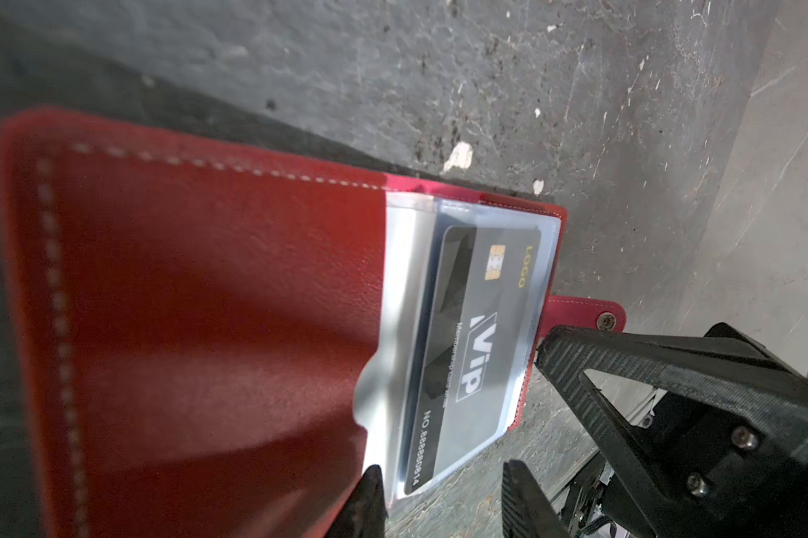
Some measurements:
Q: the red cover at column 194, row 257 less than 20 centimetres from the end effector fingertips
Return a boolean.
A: true
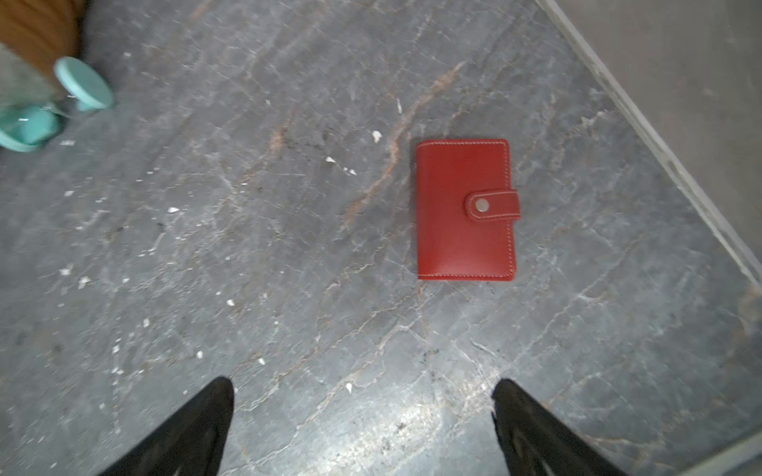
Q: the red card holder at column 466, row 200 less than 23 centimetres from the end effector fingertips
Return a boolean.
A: true
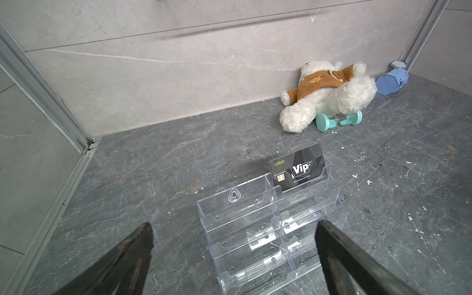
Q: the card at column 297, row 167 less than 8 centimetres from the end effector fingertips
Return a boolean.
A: false
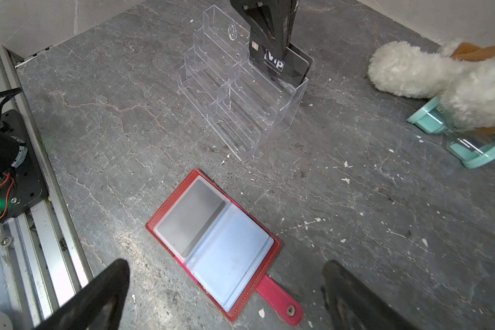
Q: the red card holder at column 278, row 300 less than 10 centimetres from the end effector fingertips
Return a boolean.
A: false
